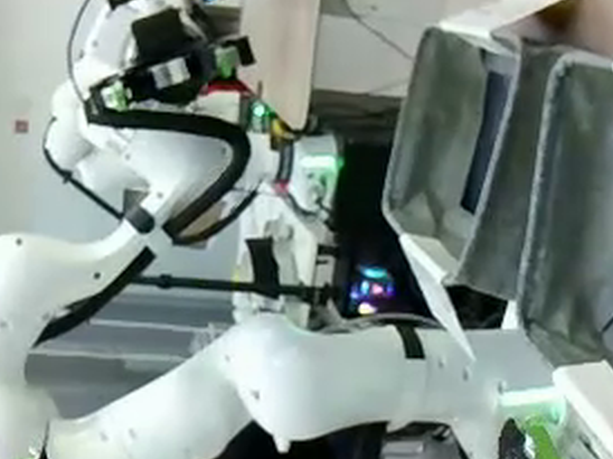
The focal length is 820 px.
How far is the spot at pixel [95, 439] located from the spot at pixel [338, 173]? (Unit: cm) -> 113.2 cm
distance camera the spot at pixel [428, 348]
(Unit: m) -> 0.892 m
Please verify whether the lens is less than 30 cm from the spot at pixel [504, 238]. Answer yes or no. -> no
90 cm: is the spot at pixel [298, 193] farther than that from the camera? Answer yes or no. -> yes
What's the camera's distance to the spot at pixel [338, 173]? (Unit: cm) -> 183.7 cm
